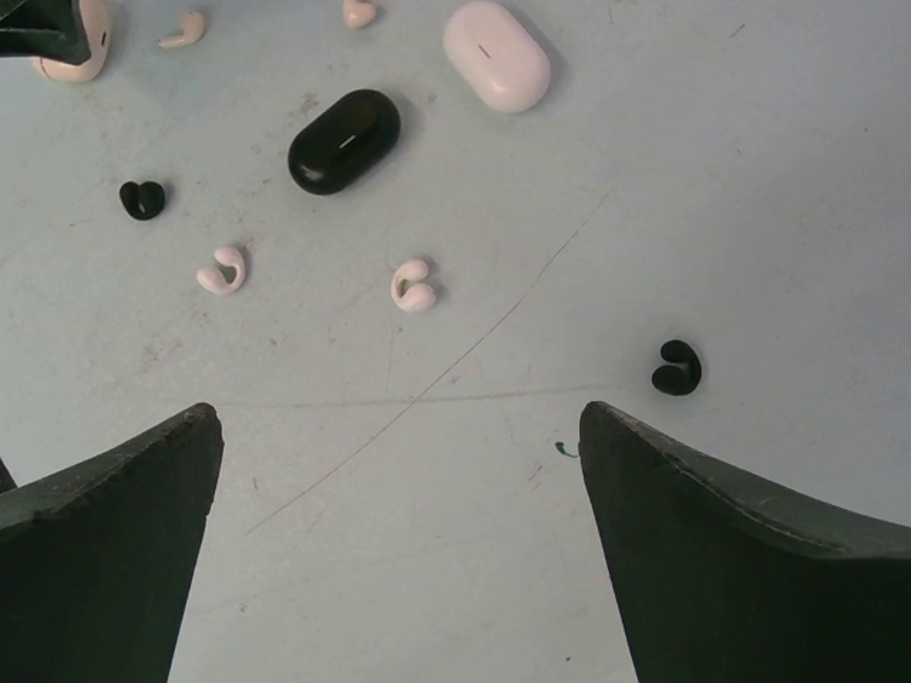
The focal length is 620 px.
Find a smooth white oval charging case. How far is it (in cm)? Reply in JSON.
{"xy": [497, 56], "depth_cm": 31.6}
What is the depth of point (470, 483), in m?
0.307
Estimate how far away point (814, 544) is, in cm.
6.5
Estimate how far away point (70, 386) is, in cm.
34.8
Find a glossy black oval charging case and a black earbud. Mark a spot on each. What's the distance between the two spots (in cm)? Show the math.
Glossy black oval charging case: at (342, 143), depth ~ 32.0 cm
Black earbud: at (676, 377), depth ~ 29.2 cm
Offset across the image ~ 20.3 cm
Depth offset = 32.0 - 29.2 = 2.8 cm
Distance = sqrt(offset across the image**2 + depth offset**2) = sqrt(20.3**2 + 2.8**2) = 20.5 cm
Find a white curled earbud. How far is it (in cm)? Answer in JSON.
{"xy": [191, 34], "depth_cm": 36.6}
